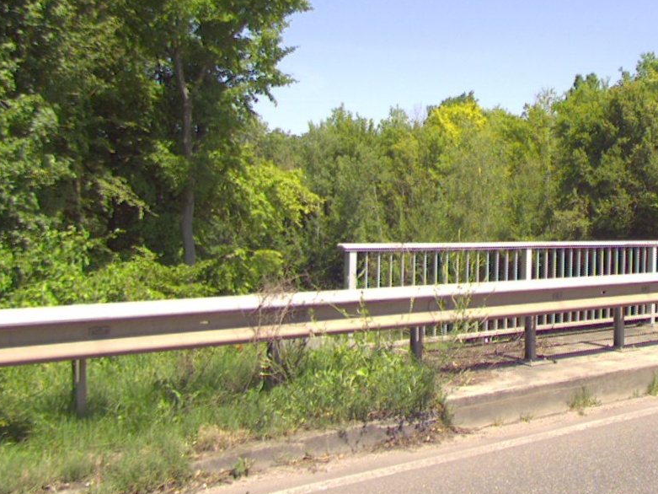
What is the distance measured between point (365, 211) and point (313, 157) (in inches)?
303

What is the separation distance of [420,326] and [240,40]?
10.6 m

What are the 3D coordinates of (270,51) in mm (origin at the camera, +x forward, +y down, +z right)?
(16571, -3725, -1128)

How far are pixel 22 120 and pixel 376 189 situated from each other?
2163 inches

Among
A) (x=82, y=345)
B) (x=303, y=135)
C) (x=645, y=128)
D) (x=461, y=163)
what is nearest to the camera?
(x=82, y=345)

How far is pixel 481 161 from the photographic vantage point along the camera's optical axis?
1944 inches

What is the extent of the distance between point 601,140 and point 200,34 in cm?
3662

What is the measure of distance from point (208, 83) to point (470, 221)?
35.0 m

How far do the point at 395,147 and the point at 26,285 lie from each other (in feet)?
216

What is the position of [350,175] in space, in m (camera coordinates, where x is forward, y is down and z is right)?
(64.57, -5.29, 1.78)

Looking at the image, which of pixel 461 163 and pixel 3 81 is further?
pixel 461 163

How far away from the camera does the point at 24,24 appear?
9.78 m

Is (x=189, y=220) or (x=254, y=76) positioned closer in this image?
(x=254, y=76)

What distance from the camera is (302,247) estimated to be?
7211 centimetres

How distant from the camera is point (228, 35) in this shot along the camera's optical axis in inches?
579

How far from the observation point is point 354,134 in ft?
252

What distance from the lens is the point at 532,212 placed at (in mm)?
48127

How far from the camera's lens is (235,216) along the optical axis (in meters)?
19.8

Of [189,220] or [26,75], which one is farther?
[189,220]

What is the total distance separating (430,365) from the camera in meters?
44.1

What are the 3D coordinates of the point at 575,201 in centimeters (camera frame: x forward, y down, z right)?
(4659, -247, 1407)

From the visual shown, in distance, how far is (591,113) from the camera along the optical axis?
48100 millimetres

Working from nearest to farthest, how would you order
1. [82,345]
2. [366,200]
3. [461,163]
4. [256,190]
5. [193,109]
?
[82,345], [193,109], [256,190], [461,163], [366,200]
